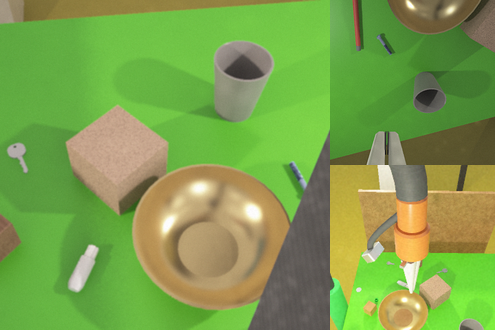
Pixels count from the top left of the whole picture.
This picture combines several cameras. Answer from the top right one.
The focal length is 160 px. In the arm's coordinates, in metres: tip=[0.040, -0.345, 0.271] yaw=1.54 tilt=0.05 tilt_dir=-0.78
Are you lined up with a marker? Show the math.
Marker: at (356, 24)
Where the gripper would land: (393, 15)
Offset right in the image ~ -0.081 m
Offset up in the image ~ -0.018 m
Image right, in the arm's axes = (cos(yaw), sin(yaw)) = (cos(1.54), sin(1.54)) = (0.031, 1.000)
Image up, in the arm's axes = (-sin(yaw), cos(yaw)) = (-1.000, 0.031)
Move = offset right * image right + offset up * image up = -0.081 * (0.031, 1.000) + (-0.018) * (-1.000, 0.031) = (0.015, -0.082) m
Target = tip + move = (0.040, -0.345) + (0.015, -0.082) = (0.055, -0.427) m
Length of the move = sqrt(0.015**2 + (-0.082)**2) = 0.083 m
Lined up (within 0.02 m)? 0.083 >= 0.02, so no
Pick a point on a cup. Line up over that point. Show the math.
Cup: at (428, 96)
Where the gripper would land: (393, 15)
Offset right in the image ~ 0.104 m
Offset up in the image ~ -0.194 m
Image right, in the arm's axes = (cos(yaw), sin(yaw)) = (cos(1.54), sin(1.54)) = (0.031, 1.000)
Image up, in the arm's axes = (-sin(yaw), cos(yaw)) = (-1.000, 0.031)
Move = offset right * image right + offset up * image up = 0.104 * (0.031, 1.000) + (-0.194) * (-1.000, 0.031) = (0.197, 0.098) m
Target = tip + move = (0.040, -0.345) + (0.197, 0.098) = (0.237, -0.247) m
Length of the move = sqrt(0.197**2 + 0.098**2) = 0.220 m
Already lined up (within 0.02 m)? 0.220 >= 0.02, so no
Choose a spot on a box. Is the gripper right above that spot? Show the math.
Box: at (493, 25)
Where the gripper would land: (393, 15)
Offset right in the image ~ 0.188 m
Offset up in the image ~ 0.007 m (measured parallel to the ground, though from here the point appears below the landing spot)
Image right, in the arm's axes = (cos(yaw), sin(yaw)) = (cos(1.54), sin(1.54)) = (0.031, 1.000)
Image up, in the arm's axes = (-sin(yaw), cos(yaw)) = (-1.000, 0.031)
Move = offset right * image right + offset up * image up = 0.188 * (0.031, 1.000) + 0.007 * (-1.000, 0.031) = (-0.001, 0.188) m
Target = tip + move = (0.040, -0.345) + (-0.001, 0.188) = (0.039, -0.157) m
Length of the move = sqrt((-0.001)**2 + 0.188**2) = 0.188 m
Lined up (within 0.02 m)? 0.188 >= 0.02, so no
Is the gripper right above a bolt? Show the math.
Bolt: at (384, 44)
Where the gripper would land: (393, 15)
Offset right in the image ~ -0.020 m
Offset up in the image ~ -0.062 m
Image right, in the arm's axes = (cos(yaw), sin(yaw)) = (cos(1.54), sin(1.54)) = (0.031, 1.000)
Image up, in the arm's axes = (-sin(yaw), cos(yaw)) = (-1.000, 0.031)
Move = offset right * image right + offset up * image up = -0.020 * (0.031, 1.000) + (-0.062) * (-1.000, 0.031) = (0.061, -0.022) m
Target = tip + move = (0.040, -0.345) + (0.061, -0.022) = (0.101, -0.367) m
Length of the move = sqrt(0.061**2 + (-0.022)**2) = 0.065 m
Lined up (within 0.02 m)? 0.065 >= 0.02, so no
